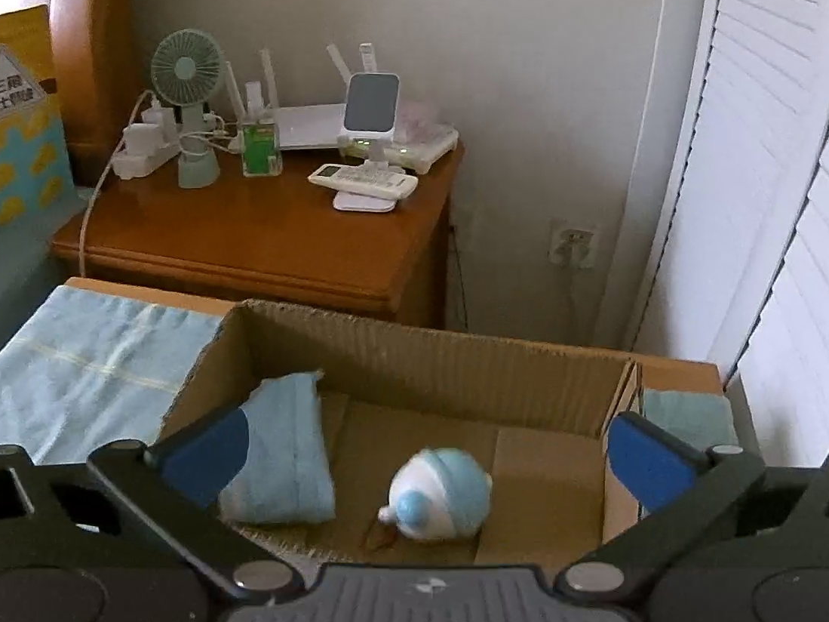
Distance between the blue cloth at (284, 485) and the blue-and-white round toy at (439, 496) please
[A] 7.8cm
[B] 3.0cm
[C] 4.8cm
[A] 7.8cm
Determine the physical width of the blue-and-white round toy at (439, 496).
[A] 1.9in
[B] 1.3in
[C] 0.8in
[A] 1.9in
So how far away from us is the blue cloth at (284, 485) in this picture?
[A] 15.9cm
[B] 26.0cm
[B] 26.0cm
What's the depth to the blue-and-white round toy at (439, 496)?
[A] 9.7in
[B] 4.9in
[A] 9.7in
